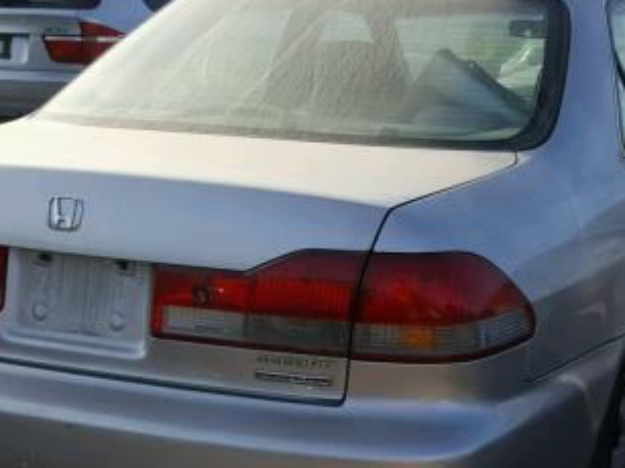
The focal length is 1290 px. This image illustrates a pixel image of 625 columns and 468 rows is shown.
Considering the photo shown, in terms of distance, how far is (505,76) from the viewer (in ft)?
11.2

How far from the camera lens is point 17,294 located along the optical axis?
2.86m

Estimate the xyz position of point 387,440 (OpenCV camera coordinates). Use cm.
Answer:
(15, 41, 256)

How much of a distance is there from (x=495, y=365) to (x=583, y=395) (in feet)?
1.37

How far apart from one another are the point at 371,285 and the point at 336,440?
0.32m

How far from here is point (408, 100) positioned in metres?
3.35

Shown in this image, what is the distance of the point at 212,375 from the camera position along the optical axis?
2673 mm

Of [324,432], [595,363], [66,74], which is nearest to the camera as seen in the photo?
[324,432]

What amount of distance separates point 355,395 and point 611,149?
3.79 feet

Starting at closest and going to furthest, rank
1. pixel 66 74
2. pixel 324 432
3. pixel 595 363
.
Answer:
pixel 324 432 → pixel 595 363 → pixel 66 74

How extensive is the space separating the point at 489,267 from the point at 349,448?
479 millimetres

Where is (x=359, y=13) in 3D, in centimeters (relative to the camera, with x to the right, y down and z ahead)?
(13, -62, 370)

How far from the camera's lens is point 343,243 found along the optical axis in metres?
2.60

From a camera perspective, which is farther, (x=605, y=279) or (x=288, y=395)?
(x=605, y=279)

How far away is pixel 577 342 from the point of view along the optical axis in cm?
296

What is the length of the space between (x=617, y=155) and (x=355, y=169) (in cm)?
85

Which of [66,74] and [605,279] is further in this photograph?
[66,74]

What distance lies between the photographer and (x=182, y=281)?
105 inches

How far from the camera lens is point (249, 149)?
309cm

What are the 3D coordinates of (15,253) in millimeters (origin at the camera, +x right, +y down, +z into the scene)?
(-644, 44, 2854)

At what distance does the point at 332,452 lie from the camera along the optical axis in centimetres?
255

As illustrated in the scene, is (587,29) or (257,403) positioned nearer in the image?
(257,403)

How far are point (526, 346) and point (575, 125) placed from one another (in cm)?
75
